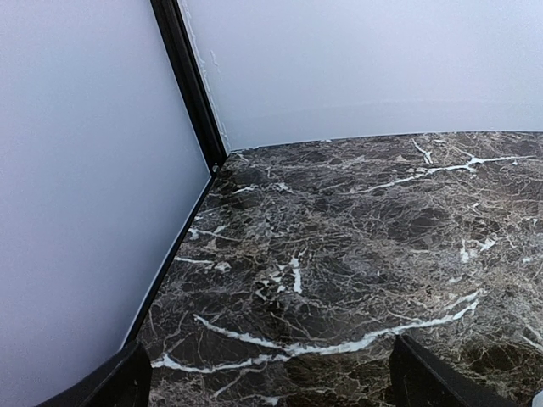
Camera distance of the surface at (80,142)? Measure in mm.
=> Roughly 233 millimetres
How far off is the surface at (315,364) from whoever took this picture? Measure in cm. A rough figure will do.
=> Roughly 17 centimetres
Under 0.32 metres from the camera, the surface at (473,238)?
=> Yes
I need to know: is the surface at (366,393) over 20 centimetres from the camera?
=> No
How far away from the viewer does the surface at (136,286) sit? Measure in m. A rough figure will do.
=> Roughly 0.29 metres
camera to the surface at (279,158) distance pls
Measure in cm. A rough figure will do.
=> Roughly 41 centimetres
